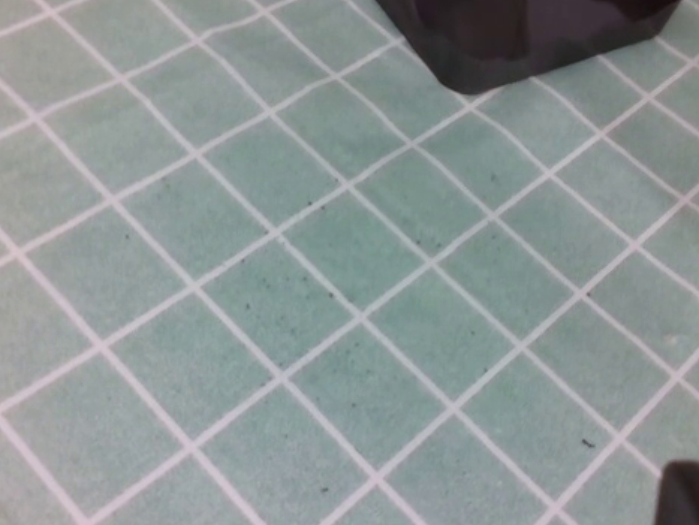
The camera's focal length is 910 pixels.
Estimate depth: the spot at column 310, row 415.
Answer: Close to 11.8in.
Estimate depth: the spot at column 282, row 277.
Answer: Close to 12.9in.
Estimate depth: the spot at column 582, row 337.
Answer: Close to 13.2in.
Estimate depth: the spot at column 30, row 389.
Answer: Close to 11.4in.
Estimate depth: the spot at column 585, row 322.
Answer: Close to 13.4in.
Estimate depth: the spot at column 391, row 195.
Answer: Close to 14.1in.
